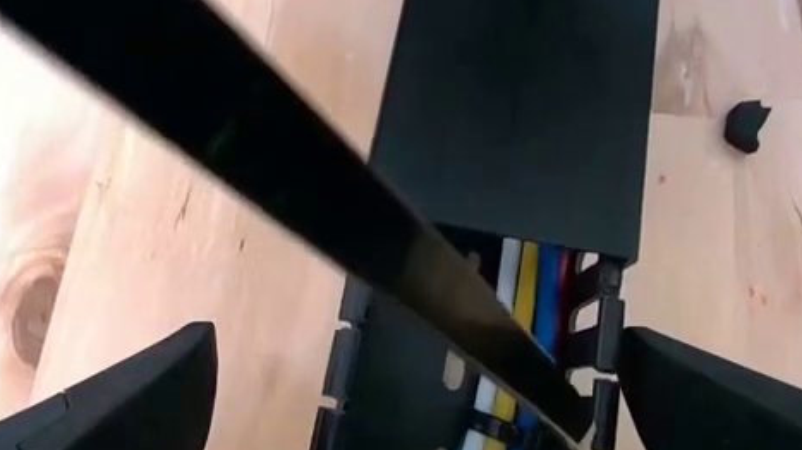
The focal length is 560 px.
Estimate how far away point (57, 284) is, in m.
0.148
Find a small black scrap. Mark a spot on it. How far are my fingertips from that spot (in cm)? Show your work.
Where the fingertips would meet: at (428, 357), depth ≈ 11.0 cm
Small black scrap: at (747, 115), depth ≈ 15.2 cm
Ahead = object depth − fingertip depth = 15.2 − 11.0 = 4.2 cm
Right of the fingertips ≈ 9.2 cm
Down from the fingertips ≈ -5.9 cm
Total distance = √(ahead² + right² + down²) = √(4.2² + 9.2² + (-5.9)²) = 11.7 cm
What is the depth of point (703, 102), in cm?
15.8
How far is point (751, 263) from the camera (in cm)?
14.6
